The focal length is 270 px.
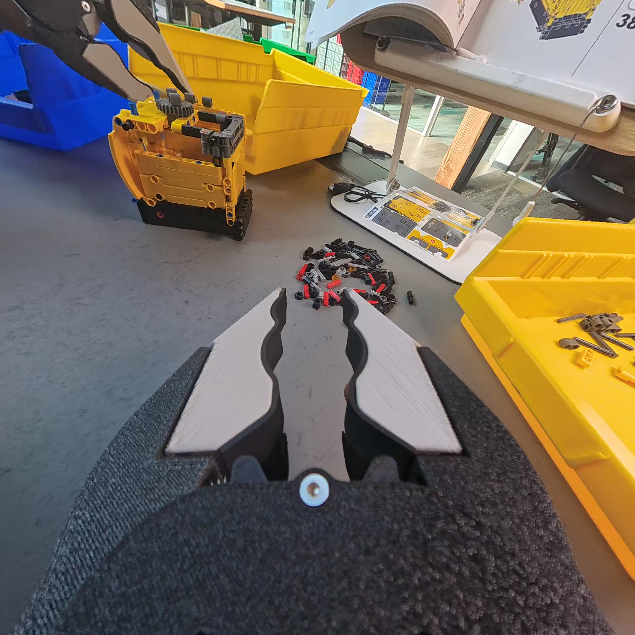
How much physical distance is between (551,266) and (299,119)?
0.349 meters

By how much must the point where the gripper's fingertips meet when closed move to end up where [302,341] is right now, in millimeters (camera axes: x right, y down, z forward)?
(-12, 34, 63)

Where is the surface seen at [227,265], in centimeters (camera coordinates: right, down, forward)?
(-8.8, -5.1, 26.0)

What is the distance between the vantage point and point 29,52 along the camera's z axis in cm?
27.6

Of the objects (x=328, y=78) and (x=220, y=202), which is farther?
(x=328, y=78)

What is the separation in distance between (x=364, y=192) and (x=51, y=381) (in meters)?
0.411

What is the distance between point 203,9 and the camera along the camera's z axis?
256.1 centimetres

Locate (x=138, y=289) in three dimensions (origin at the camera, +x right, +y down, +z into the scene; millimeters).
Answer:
(-150, -23, 223)

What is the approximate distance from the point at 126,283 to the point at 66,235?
0.093m

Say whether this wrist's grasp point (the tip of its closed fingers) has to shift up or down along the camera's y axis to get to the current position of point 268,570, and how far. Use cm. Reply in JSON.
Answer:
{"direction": "down", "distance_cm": 5.4}

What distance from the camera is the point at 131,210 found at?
29.2 cm

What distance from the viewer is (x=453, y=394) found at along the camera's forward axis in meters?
0.076

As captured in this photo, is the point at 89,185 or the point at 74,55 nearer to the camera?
the point at 74,55

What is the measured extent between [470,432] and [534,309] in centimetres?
27.1

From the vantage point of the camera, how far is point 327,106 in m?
0.387

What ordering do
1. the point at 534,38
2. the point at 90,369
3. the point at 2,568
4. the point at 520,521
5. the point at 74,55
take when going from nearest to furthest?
the point at 520,521
the point at 2,568
the point at 90,369
the point at 534,38
the point at 74,55

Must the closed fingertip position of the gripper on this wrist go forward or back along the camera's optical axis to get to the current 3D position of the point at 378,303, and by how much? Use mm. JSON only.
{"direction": "forward", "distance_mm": 102}

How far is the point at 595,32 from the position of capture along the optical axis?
0.194 meters

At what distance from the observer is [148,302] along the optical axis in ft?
0.710

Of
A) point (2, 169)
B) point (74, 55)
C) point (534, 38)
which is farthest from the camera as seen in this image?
point (2, 169)

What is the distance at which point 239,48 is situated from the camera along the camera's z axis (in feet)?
1.429

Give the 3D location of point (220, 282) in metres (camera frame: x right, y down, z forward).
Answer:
(-0.089, -0.032, 0.244)

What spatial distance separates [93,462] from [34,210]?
275 mm

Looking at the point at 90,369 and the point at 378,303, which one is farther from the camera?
the point at 378,303

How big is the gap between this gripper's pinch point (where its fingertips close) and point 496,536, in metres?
0.123

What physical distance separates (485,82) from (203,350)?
1.001 ft

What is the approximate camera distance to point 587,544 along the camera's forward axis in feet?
0.507
